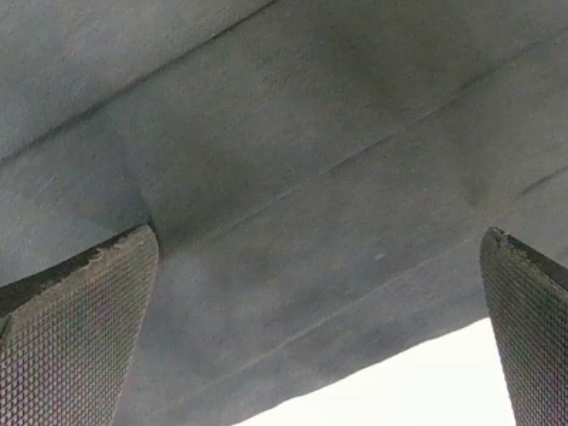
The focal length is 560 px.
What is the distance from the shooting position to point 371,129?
0.15 m

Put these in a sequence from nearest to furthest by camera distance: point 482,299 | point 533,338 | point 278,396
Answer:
point 533,338 < point 482,299 < point 278,396

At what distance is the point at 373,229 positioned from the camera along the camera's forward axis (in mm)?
175

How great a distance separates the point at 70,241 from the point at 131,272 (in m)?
0.04

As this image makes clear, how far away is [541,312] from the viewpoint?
101 mm

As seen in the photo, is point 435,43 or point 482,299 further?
point 482,299

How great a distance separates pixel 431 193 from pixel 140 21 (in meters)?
0.10

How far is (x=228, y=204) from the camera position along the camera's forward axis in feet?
0.54

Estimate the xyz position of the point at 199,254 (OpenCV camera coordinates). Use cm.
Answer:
(-2.5, 1.2, 17.4)

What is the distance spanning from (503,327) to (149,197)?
0.10m

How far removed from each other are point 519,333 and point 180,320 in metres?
0.11

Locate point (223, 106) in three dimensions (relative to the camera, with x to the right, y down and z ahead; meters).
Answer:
(-0.016, -0.028, 0.145)

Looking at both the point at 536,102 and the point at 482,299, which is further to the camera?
the point at 482,299

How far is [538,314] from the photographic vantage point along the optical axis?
0.10 meters

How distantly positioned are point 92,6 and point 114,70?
16 mm

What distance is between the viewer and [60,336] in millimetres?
104

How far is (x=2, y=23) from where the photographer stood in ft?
0.42

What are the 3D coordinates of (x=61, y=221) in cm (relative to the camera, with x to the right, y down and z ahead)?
(-6.2, 0.2, 16.3)

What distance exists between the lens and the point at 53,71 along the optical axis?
0.14 m

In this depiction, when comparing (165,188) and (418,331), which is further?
(418,331)

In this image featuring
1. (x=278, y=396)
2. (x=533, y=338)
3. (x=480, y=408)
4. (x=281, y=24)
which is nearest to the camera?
(x=533, y=338)

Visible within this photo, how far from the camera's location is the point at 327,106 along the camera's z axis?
148 millimetres

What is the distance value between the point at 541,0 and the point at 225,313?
5.34 inches
